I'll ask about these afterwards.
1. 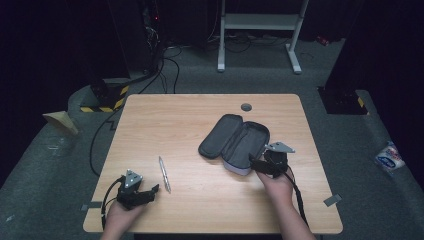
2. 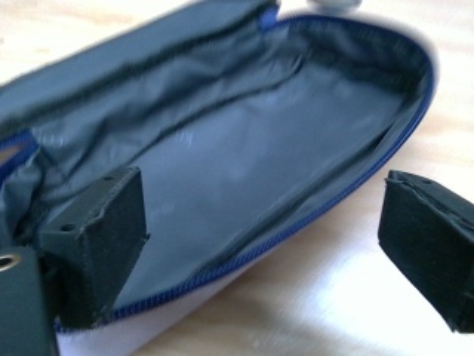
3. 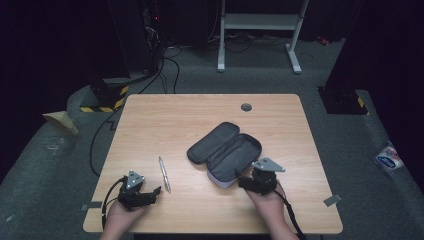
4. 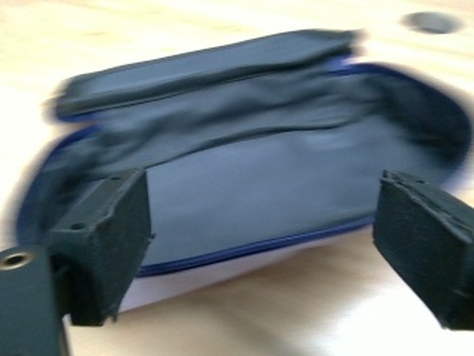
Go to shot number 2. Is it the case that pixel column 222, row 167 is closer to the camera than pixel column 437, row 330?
No.

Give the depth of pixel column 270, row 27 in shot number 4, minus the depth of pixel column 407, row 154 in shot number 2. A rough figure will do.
13 centimeters.

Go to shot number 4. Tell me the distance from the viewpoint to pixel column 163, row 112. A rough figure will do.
22 centimeters.

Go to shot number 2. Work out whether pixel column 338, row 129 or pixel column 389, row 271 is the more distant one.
Pixel column 338, row 129.

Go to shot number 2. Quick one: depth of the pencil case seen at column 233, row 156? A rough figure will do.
19 centimeters.

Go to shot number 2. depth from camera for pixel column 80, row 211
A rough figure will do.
7 centimeters.

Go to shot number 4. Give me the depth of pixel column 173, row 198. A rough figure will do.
18 centimeters.

